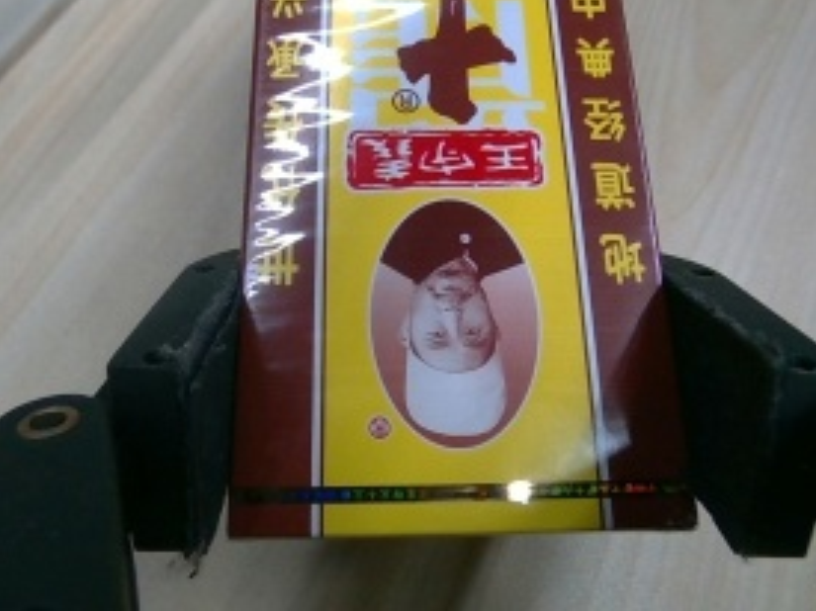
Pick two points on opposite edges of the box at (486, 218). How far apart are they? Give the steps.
True span: about 5.1 cm
Endpoints: (247, 218), (651, 218)
Apparent span = 651 - 247 = 404 px
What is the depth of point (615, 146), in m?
0.084
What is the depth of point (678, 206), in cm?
15.8
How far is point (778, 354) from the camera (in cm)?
6.4
